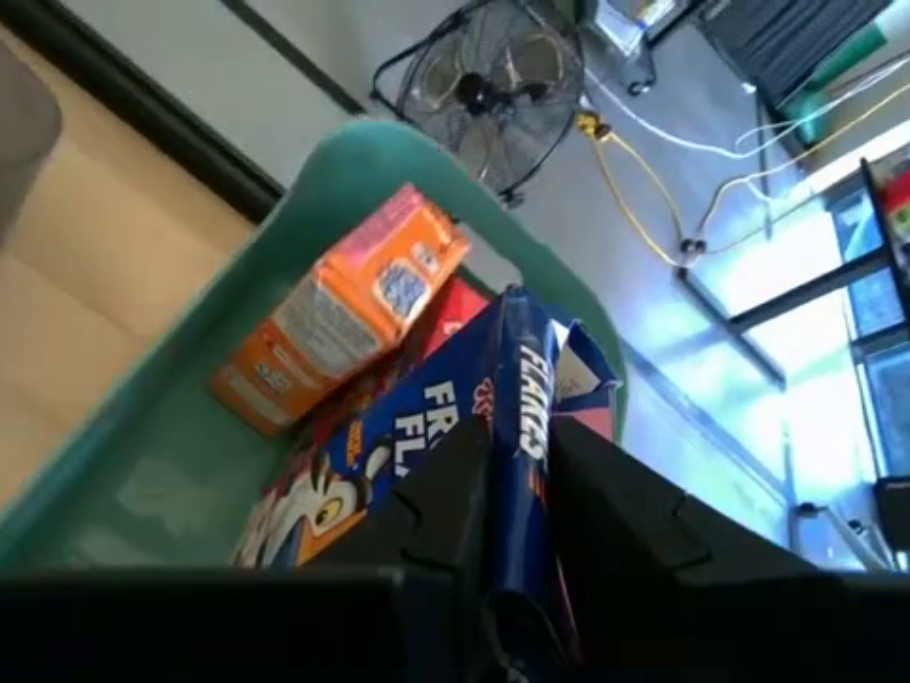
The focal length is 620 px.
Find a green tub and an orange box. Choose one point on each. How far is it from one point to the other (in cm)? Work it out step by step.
Green tub: pixel (141, 496), depth ≈ 25.7 cm
Orange box: pixel (344, 319), depth ≈ 22.6 cm
Offset in the image plane ≈ 11.7 cm
Depth offset = 25.7 − 22.6 = 3.1 cm
Distance = √(offset in the image plane² + depth offset²) = √(11.7² + 3.1²) = 12.1 cm
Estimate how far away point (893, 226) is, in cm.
191.0
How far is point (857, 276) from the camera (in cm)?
235.4
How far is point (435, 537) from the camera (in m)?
0.064
